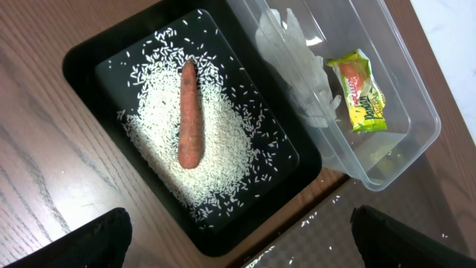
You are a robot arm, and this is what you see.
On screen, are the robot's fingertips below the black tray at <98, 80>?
yes
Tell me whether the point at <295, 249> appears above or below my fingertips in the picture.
below
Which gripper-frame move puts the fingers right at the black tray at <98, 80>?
159mm left / 8mm up / 198mm forward
